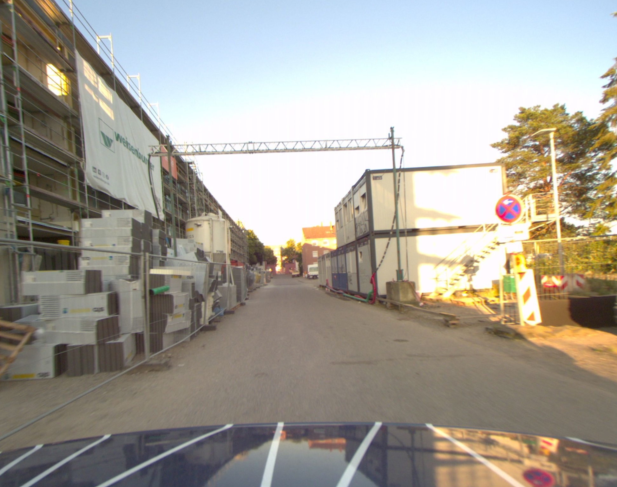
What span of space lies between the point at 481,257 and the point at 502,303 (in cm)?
243

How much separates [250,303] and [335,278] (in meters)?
7.05

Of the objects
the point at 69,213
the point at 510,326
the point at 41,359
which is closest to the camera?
the point at 41,359

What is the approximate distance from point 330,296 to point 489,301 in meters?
10.00

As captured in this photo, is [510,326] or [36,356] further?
[510,326]

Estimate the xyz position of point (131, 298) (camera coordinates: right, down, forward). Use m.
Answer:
(-3.33, 1.02, 5.04)

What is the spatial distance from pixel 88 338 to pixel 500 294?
14040mm

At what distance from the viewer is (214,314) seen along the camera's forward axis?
410 inches

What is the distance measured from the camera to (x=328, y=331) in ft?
26.1

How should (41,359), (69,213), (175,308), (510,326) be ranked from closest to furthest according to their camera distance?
(41,359) < (175,308) < (510,326) < (69,213)

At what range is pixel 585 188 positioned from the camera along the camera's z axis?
30.5 metres

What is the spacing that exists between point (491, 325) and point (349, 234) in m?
9.31

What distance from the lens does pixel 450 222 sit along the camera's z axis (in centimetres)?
1333

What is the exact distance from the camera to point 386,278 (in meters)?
12.9

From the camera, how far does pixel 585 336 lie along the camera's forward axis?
5.96 m

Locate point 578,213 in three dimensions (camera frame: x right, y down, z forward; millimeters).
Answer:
(23052, -2363, 27787)

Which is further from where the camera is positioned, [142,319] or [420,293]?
[420,293]

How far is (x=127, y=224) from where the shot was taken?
6.65 metres

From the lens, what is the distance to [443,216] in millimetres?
13313

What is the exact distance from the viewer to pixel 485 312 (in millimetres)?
9648

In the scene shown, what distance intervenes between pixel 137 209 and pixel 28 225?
8.16 metres

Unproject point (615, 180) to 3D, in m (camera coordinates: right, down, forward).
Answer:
(19.71, -3.86, 21.35)

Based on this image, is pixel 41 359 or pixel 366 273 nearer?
pixel 41 359
